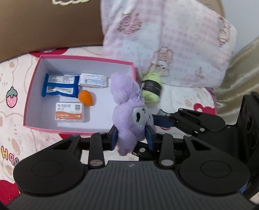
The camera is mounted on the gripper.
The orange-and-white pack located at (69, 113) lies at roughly 0.31 meters from the camera.
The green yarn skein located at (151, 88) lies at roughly 0.39 meters from the camera.
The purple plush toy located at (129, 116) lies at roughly 0.14 meters from the camera.
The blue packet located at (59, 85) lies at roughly 0.34 meters from the camera.
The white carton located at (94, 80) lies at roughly 0.38 meters from the camera.
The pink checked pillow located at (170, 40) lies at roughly 0.38 meters from the camera.
